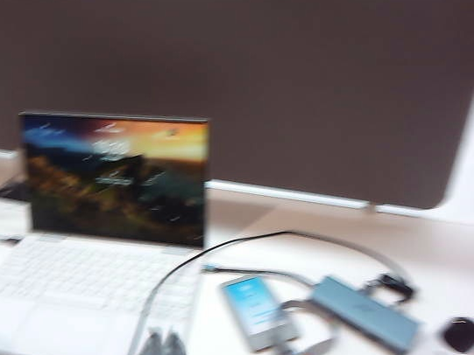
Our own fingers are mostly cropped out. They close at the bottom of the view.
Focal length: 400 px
* **tool tip to the phone located at x=252, y=302 (millimeters):** 448
